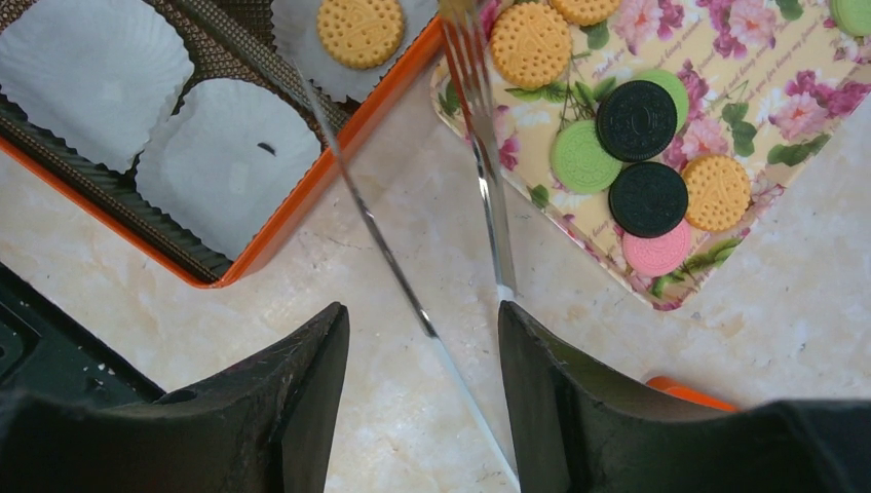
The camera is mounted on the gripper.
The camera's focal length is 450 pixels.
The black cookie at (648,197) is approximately 4.6 centimeters in width.
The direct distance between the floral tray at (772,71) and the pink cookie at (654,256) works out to 14.2 centimeters.
